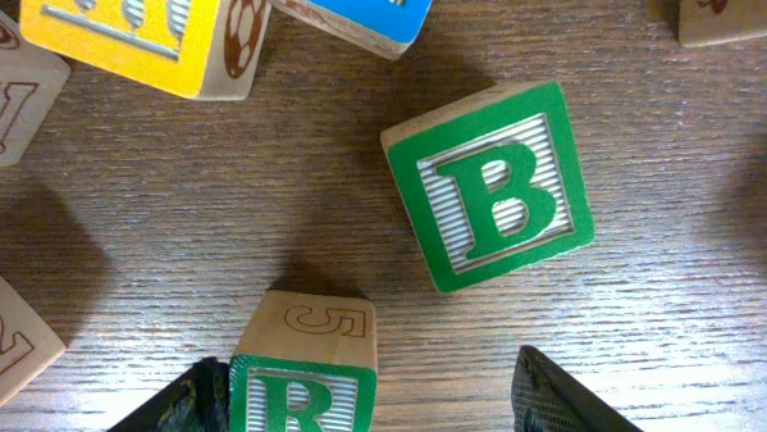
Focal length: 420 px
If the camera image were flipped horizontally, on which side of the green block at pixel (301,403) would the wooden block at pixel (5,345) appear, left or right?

right

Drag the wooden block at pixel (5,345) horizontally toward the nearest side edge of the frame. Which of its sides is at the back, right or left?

right

